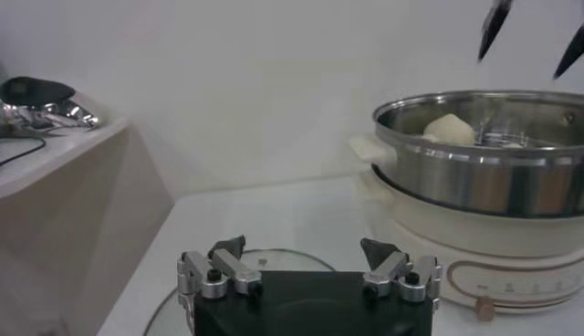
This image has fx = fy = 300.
Prompt: distance from camera to pixel (x=481, y=225)? (in centimetres)
Response: 31.7 centimetres

Prompt: Which is nearer in depth, the steamer wall at (x=475, y=179) or the cover at (x=279, y=263)?
Response: the steamer wall

Prompt: Give me the direct distance from the steamer wall at (x=475, y=179) to the cover at (x=279, y=263). (in centimetres)
Response: 30.3 centimetres

Prompt: quick q: pixel (x=389, y=26) under 100 centimetres from the cam? Write 1 for yes and 0 for no.
Response: 1

Prompt: From the camera's point of view, is pixel (x=522, y=247) or pixel (x=209, y=73) farther away?
Response: pixel (x=209, y=73)

